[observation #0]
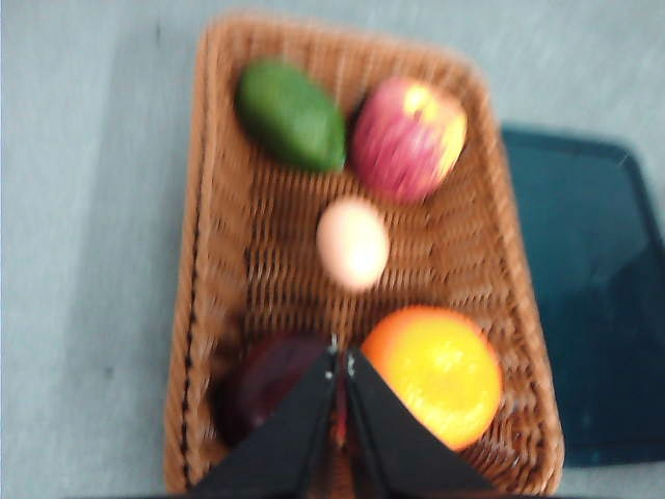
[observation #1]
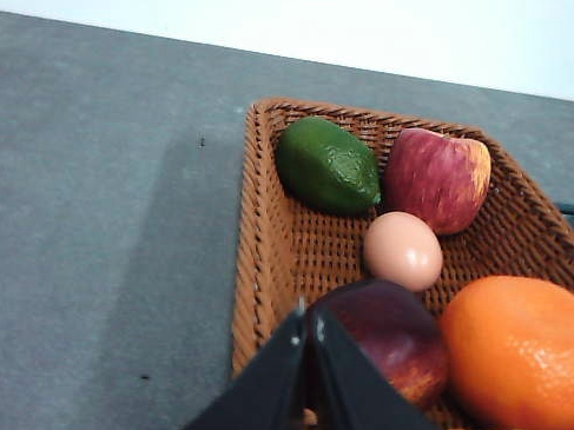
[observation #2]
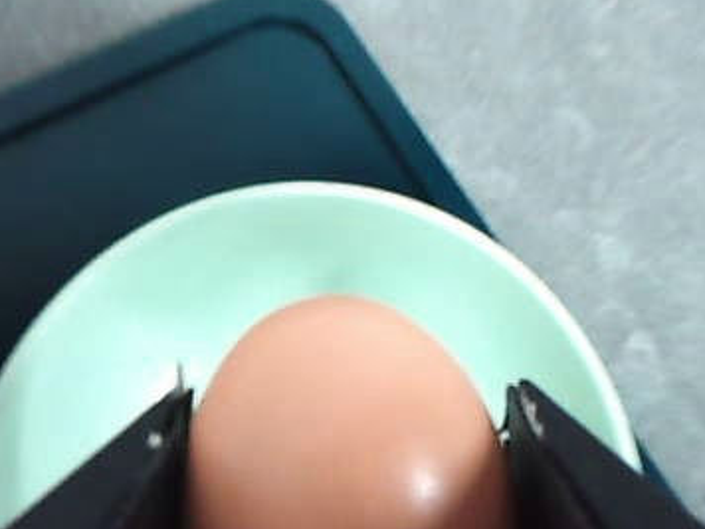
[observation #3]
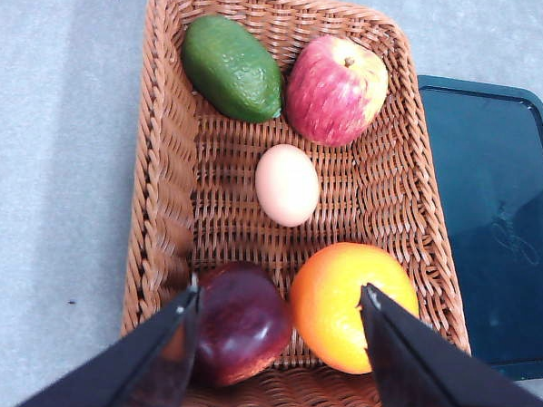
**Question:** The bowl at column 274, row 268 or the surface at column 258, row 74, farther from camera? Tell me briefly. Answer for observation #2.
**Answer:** Looks like the surface at column 258, row 74.

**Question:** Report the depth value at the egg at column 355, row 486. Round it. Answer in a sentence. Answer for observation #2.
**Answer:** I'd estimate 0.10 m.

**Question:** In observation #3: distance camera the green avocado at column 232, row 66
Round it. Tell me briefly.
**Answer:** Close to 0.28 m.

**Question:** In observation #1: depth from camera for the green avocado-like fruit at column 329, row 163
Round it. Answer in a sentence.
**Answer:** I'd estimate 0.35 m.

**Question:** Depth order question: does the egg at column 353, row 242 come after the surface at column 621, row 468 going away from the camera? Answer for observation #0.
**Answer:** No

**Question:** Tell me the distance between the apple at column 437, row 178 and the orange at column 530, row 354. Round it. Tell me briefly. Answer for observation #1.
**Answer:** Just about 0.15 m.

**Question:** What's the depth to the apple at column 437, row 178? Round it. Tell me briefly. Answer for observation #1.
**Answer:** 0.34 m or so.

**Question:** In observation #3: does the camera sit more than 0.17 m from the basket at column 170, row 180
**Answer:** Yes

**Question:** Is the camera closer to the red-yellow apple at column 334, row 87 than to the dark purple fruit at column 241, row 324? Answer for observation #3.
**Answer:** No

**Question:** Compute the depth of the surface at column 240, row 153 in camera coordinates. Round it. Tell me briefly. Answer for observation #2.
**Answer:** 0.27 m from the camera.

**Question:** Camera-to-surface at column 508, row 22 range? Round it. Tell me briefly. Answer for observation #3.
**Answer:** Roughly 0.47 m from the viewpoint.

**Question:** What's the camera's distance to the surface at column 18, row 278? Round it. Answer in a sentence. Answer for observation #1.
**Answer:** I'd say 0.30 m.

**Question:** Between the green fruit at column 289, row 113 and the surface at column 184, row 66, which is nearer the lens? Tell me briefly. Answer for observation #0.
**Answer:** Going with the green fruit at column 289, row 113.

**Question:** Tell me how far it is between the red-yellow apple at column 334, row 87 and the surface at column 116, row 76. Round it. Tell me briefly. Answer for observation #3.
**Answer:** Roughly 0.17 m in a straight line.

